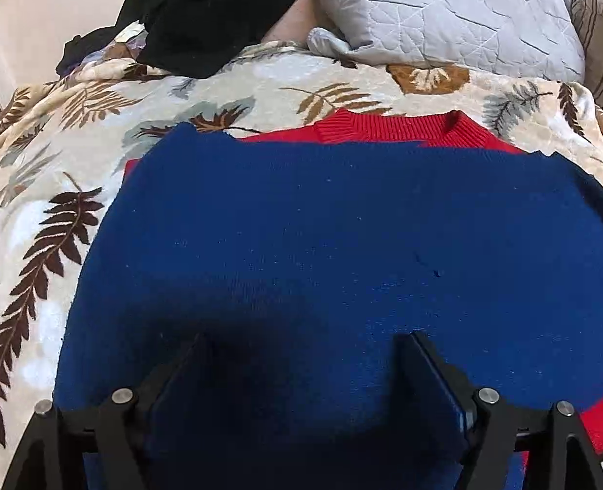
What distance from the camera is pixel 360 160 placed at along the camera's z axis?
18.8 centimetres

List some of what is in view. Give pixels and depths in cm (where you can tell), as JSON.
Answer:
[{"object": "leaf-print blanket", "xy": [12, 222]}, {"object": "blue-and-red knit sweater", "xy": [352, 261], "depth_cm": 13.1}]

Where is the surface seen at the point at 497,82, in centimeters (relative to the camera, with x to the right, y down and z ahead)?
(27.0, -22.8, 30.3)

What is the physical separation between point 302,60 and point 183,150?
0.924 ft

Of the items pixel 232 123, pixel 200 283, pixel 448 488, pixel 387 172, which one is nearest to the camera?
pixel 448 488

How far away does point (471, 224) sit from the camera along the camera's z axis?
14.5 centimetres

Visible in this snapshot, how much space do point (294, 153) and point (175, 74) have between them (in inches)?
12.33

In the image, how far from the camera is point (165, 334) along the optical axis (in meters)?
0.109

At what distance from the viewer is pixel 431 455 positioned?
79mm

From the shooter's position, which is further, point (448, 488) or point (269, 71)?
point (269, 71)

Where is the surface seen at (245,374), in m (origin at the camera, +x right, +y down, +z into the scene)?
(-0.021, 0.048, 0.103)

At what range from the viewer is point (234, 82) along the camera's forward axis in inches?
12.98

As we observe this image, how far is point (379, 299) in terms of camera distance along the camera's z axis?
0.119 meters

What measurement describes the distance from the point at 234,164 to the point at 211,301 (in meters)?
0.094

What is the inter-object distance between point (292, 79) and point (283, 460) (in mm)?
369

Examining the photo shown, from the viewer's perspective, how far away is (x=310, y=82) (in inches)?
12.51

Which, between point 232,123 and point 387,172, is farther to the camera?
point 232,123

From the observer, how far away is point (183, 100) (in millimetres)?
306
